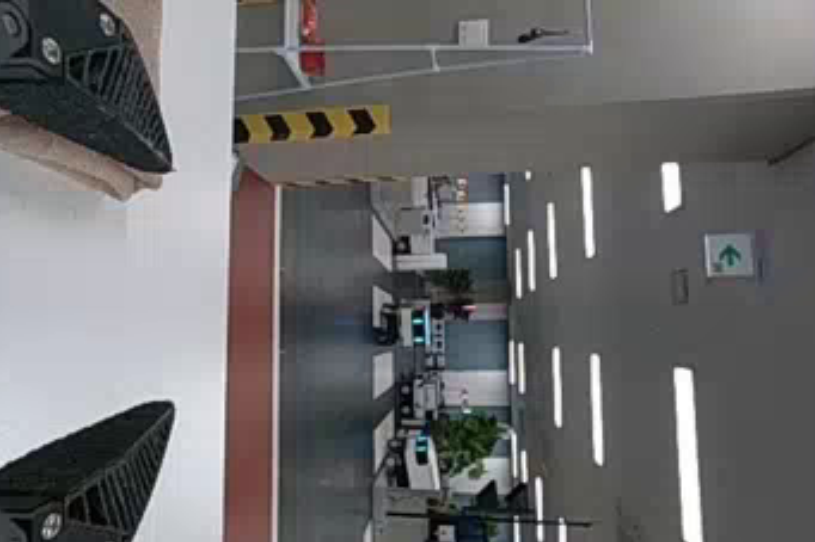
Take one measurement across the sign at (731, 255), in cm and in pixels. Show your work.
Actual size ≈ 21.9 cm
Edges: (731, 235), (731, 275)
Size in the image = 275 - 235 = 40 px
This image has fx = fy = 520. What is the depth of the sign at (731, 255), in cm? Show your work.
Depth = focal length · actual size / size in the image = 520 · 21.9 / 40 = 284.7 cm
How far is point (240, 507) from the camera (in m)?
2.74
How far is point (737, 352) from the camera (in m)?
3.02
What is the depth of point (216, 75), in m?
0.58
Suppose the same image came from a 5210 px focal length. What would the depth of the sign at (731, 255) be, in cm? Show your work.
Depth = focal length · actual size / size in the image = 5210 · 21.9 / 40 = 2852.5 cm
